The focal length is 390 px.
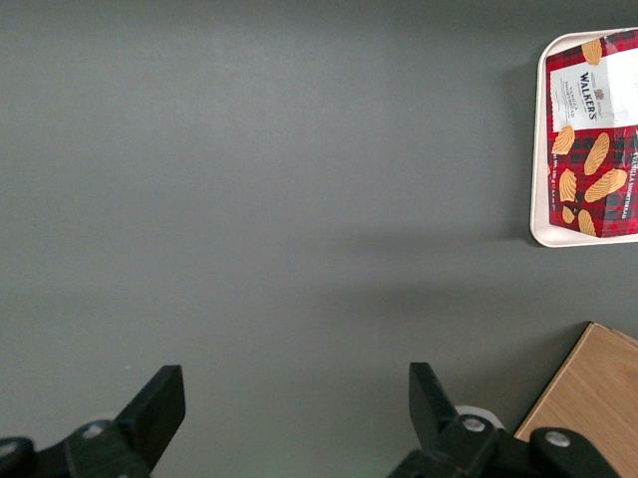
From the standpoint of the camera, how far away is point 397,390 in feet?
1.94

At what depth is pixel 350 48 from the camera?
474mm

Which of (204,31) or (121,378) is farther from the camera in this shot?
(121,378)

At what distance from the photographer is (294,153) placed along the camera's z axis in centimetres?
50.6

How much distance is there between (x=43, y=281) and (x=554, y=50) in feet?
2.47

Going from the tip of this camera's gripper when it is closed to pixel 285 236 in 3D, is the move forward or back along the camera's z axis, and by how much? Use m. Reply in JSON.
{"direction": "forward", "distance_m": 0.371}

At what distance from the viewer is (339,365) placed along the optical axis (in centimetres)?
58.3

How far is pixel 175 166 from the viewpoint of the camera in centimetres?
51.4

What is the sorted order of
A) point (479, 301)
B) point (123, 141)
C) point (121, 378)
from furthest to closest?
point (121, 378)
point (479, 301)
point (123, 141)

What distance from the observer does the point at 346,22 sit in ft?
1.53

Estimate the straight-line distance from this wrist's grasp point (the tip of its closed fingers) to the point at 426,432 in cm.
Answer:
6.1

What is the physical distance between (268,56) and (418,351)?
45.5 centimetres

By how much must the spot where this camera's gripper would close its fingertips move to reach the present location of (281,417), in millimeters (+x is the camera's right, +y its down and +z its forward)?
(-51, 222, 445)

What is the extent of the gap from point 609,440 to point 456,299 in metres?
0.24

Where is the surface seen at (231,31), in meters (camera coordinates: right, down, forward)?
(-0.110, -0.261, 0.471)

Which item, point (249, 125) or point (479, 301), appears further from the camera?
point (479, 301)

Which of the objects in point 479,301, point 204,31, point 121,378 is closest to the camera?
point 204,31

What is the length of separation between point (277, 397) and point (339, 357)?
0.393 ft

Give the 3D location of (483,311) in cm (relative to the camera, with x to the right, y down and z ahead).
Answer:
(23.4, 9.7, 55.6)

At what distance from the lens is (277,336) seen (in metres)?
0.57

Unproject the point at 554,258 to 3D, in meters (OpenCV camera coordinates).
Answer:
(0.324, 0.020, 0.534)

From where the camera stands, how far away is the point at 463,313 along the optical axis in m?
0.56

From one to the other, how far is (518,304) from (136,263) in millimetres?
550

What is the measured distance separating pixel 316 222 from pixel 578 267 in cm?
37.1

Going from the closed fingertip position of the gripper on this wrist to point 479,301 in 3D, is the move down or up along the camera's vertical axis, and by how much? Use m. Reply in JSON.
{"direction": "down", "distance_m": 0.029}

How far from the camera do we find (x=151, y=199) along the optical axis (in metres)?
0.53

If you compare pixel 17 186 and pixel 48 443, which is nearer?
pixel 17 186
